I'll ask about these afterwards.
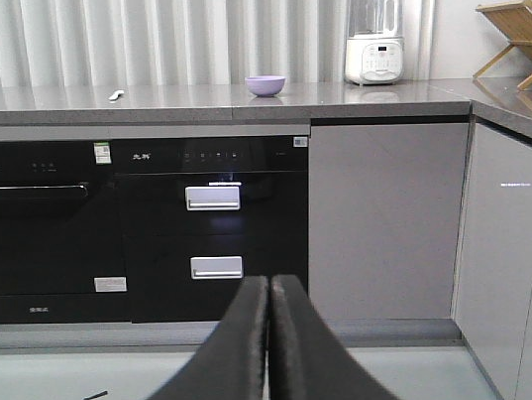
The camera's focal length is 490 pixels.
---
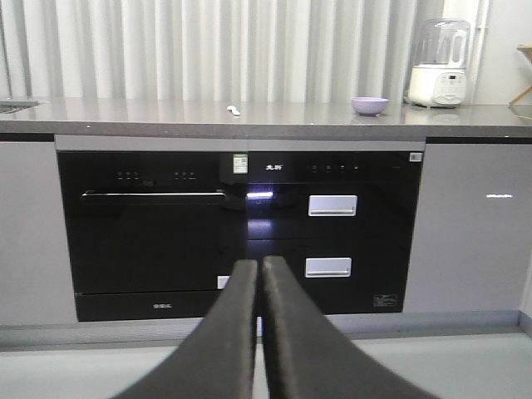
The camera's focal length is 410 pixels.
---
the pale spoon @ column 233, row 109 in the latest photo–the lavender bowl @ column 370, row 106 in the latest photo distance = 0.49 m
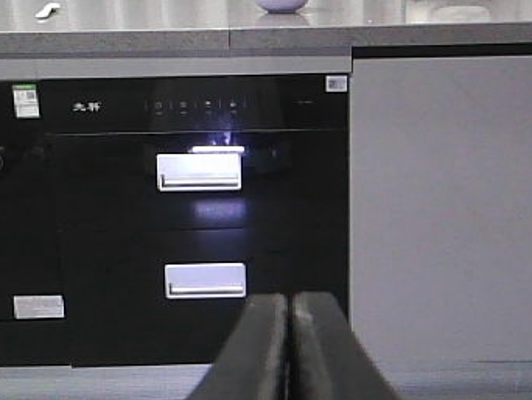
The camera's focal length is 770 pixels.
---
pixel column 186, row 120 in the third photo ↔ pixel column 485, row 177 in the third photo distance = 0.59 m
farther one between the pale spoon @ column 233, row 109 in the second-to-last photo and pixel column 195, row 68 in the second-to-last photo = pixel column 195, row 68 in the second-to-last photo
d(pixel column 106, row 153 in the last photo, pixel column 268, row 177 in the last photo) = 0.32 m
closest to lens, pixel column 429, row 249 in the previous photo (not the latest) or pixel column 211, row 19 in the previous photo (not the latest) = pixel column 429, row 249 in the previous photo (not the latest)
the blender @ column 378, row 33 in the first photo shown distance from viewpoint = 1.79 m
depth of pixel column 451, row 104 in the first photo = 1.39 m
